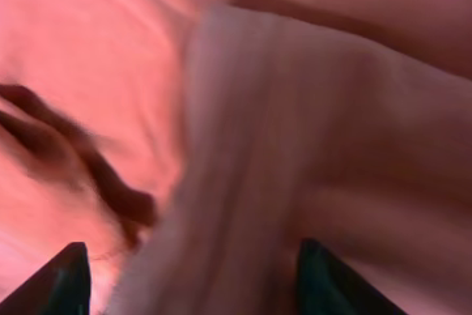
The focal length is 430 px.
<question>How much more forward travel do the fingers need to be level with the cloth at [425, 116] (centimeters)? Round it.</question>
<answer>Close to 3 cm.</answer>
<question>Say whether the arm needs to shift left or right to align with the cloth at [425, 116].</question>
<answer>Pretty sure it's right.</answer>
